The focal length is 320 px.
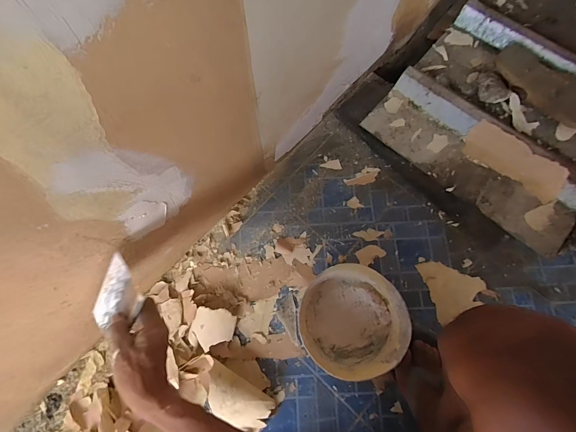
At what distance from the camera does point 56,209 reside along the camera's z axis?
32.0 cm

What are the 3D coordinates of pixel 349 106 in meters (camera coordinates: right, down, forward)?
(0.144, -0.256, 0.746)

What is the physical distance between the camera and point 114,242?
1.416 ft

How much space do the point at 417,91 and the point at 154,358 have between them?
28.97 inches

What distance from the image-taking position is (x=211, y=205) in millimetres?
604

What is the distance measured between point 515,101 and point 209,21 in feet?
2.354

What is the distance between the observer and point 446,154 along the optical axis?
702mm

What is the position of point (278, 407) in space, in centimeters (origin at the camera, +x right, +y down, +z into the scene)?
(-1.6, 34.4, 57.4)

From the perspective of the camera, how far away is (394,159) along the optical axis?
0.710 meters

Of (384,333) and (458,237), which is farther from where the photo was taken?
(458,237)

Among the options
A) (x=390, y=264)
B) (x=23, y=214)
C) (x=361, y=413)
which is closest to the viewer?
(x=23, y=214)

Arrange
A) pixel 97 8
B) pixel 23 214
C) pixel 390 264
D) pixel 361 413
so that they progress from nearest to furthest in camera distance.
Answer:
1. pixel 97 8
2. pixel 23 214
3. pixel 361 413
4. pixel 390 264

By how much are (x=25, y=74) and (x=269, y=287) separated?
0.496 meters

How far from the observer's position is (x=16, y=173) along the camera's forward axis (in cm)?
26.3

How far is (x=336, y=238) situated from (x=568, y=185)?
503 mm

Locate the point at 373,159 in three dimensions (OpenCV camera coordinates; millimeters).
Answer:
(191, -125, 715)

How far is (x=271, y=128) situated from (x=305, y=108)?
10.5 centimetres

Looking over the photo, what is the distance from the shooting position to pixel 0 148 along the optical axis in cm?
24.0

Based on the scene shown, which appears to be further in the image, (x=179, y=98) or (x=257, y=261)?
(x=257, y=261)

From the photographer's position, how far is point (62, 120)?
0.861 ft

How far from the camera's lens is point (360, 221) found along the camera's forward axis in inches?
26.45

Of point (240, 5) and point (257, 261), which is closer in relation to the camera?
point (240, 5)

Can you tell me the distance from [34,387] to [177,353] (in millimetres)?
231
